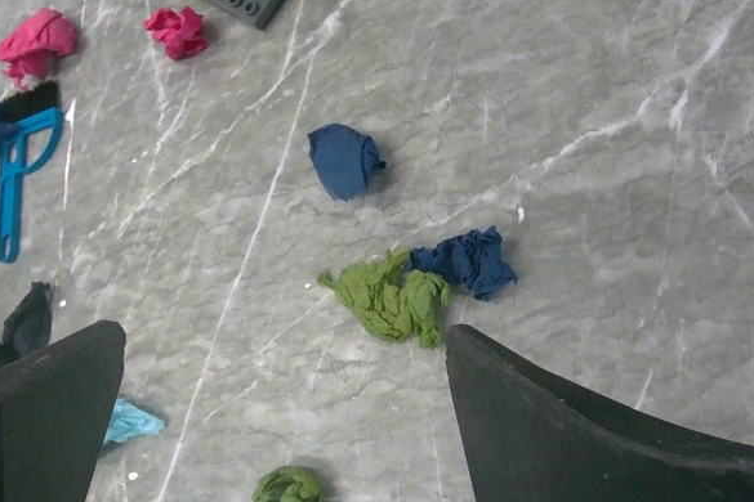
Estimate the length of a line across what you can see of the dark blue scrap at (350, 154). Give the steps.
Actual size ≈ 3.7 cm
Endpoints: (317, 173), (373, 142)
Size in pixels = √((373 - 317)² + (173 - 142)²) = 64 px
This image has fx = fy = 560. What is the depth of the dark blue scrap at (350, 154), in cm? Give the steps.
Depth = focal length · actual size / size in pixels = 560 · 3.7 / 64 = 32.4 cm
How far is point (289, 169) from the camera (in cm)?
37.0
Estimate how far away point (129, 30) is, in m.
0.461
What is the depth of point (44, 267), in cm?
44.2
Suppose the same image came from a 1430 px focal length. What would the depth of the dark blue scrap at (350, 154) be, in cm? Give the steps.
Depth = focal length · actual size / size in pixels = 1430 · 3.7 / 64 = 82.7 cm
